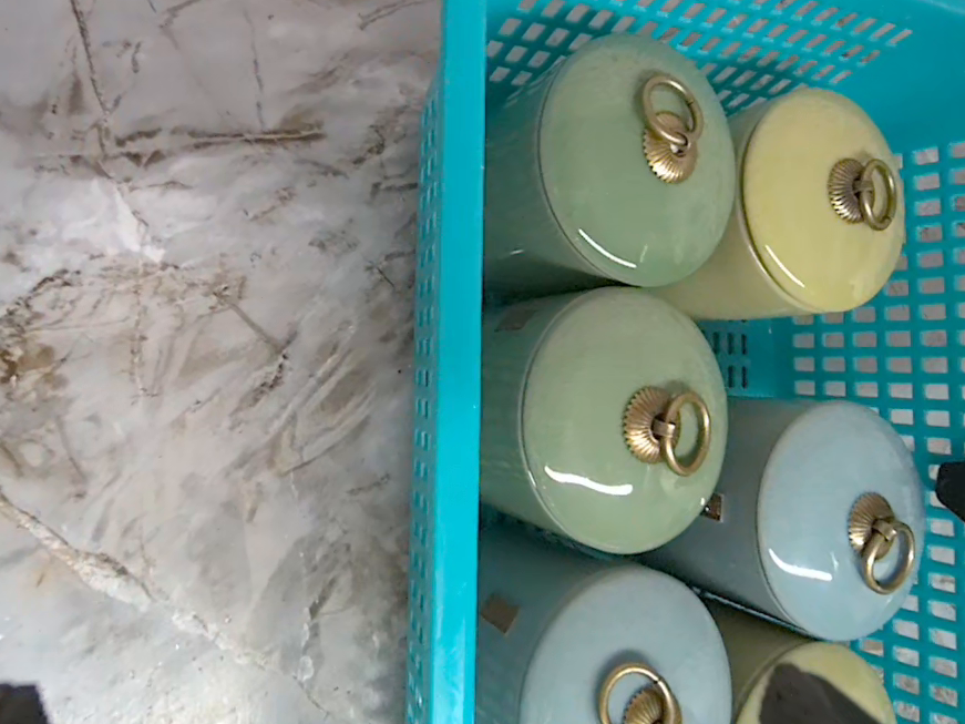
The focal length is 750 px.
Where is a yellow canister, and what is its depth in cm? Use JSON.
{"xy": [813, 242], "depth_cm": 26.7}
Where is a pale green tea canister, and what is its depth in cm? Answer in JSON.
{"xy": [607, 144], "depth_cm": 23.6}
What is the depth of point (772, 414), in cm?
27.7
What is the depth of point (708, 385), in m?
0.242
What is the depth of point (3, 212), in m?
0.254
